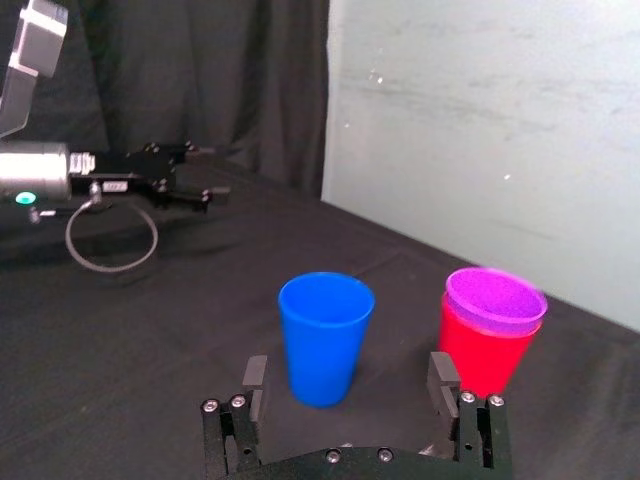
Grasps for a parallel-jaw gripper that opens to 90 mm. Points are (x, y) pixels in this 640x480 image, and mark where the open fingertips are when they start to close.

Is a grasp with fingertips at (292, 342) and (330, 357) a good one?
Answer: No

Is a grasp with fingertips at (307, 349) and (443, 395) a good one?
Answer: No

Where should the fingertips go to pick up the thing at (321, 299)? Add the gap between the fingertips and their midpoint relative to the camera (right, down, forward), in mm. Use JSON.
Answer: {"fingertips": [[263, 325], [383, 336]], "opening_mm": 86, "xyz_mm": [0, 60, 281]}

